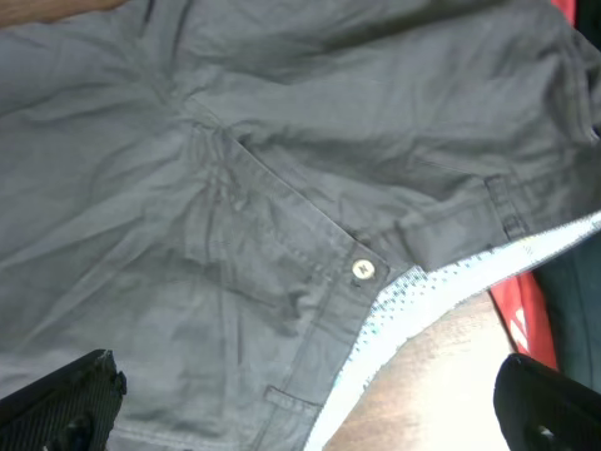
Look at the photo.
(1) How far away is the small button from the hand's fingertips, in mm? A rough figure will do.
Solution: The fingertips are 235 millimetres from the small button.
